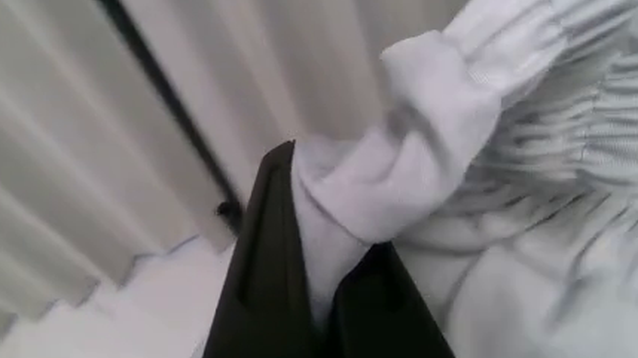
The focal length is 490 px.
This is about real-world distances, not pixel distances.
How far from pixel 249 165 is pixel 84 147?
460mm

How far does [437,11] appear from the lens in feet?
4.07

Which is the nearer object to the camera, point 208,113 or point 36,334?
point 208,113

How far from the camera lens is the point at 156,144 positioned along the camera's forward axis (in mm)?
1274

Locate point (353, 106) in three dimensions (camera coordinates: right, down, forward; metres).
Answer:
(0.092, -0.208, 1.400)

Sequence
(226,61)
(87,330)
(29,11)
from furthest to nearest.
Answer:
(87,330), (226,61), (29,11)

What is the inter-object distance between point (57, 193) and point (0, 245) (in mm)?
250

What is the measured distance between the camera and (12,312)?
154.7 cm

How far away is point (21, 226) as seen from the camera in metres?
1.30

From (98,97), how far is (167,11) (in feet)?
0.91

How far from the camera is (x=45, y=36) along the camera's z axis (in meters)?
0.98

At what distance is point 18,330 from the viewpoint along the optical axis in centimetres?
155.4

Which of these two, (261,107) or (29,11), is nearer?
(29,11)

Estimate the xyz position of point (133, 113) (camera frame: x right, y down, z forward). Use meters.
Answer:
(-0.479, -0.168, 1.187)

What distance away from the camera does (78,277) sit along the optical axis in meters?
1.52

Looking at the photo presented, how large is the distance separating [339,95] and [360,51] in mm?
151

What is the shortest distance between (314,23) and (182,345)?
37.83 inches

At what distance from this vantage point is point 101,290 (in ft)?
5.14

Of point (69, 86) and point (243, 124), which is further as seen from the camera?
point (243, 124)

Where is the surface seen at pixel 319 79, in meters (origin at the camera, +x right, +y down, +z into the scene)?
(-0.004, -0.267, 1.302)

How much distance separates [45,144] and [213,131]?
441 millimetres

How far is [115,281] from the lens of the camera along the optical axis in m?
1.53

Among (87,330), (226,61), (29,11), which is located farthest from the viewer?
(87,330)
